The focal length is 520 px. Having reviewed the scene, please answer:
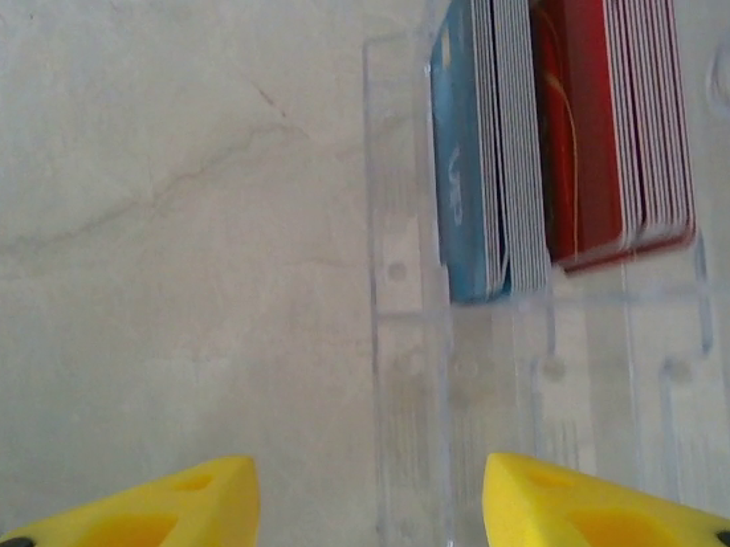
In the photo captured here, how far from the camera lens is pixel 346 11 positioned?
0.23m

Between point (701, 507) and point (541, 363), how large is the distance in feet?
0.24

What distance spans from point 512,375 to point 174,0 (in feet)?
0.73

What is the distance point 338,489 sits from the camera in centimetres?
20.2

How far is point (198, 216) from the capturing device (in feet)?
0.74

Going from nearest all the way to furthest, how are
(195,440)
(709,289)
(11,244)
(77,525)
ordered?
(77,525) → (709,289) → (195,440) → (11,244)

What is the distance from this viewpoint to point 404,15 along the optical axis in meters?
0.22

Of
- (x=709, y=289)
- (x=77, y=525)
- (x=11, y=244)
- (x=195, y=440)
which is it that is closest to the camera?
(x=77, y=525)

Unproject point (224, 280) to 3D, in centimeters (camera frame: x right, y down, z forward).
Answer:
(-5.9, 0.3, 22.0)

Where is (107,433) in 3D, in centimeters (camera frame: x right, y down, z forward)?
(-11.1, 7.0, 22.2)

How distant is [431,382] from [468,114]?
10.4cm

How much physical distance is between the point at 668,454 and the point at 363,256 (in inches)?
5.24

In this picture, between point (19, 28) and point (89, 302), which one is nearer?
point (89, 302)

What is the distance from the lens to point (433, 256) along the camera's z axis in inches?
8.10

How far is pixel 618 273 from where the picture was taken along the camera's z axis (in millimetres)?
193

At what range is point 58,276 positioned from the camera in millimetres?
234

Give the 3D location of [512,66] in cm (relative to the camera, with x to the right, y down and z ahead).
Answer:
(3.7, -5.2, 13.1)

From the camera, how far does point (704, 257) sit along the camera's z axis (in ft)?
0.62

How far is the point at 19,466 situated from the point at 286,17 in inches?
9.15

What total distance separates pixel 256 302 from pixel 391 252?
0.06 meters

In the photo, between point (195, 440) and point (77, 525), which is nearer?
point (77, 525)

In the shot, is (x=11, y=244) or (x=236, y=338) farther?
(x=11, y=244)

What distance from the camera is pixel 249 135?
0.23 meters
